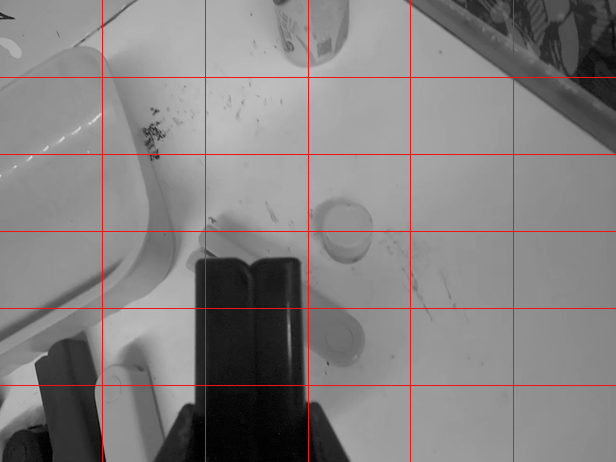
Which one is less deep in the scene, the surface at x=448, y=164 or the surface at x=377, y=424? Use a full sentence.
Comparing the surface at x=448, y=164 and the surface at x=377, y=424, the smaller distance from the camera belongs to the surface at x=377, y=424.
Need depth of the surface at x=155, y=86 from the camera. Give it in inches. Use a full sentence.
The distance between the lens and the surface at x=155, y=86 is 13.4 inches.
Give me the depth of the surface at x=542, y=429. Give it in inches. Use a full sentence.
By my estimate, the surface at x=542, y=429 is 8.1 inches from the camera.
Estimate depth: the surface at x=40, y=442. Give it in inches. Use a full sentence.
From the viewpoint of this photo, the surface at x=40, y=442 is 7.7 inches away.
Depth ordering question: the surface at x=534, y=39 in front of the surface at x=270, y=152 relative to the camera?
no
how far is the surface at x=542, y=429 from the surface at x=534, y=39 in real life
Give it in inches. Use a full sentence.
Measured point to point, the surface at x=534, y=39 and the surface at x=542, y=429 are 12.4 inches apart.
